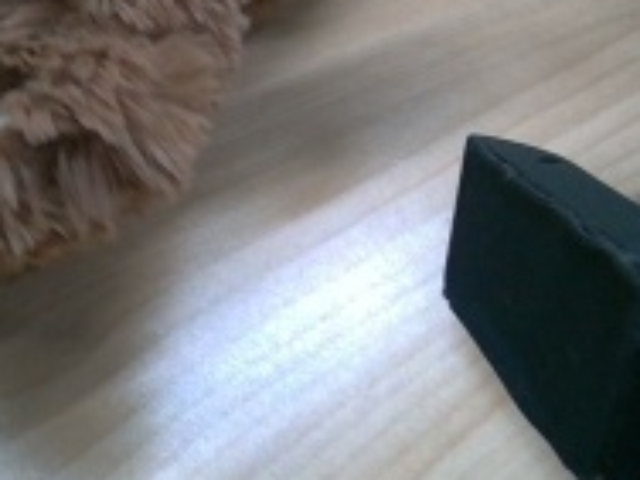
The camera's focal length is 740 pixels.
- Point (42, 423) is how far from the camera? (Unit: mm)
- About 176mm.
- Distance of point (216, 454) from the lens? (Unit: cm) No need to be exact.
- The camera is 18cm from point (216, 454).
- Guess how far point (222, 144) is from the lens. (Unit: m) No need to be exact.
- Roughly 0.24m.
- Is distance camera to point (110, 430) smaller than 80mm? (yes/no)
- No.
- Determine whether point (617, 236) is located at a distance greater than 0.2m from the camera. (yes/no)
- No.
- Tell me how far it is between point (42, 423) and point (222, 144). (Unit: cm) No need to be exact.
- Around 11cm.
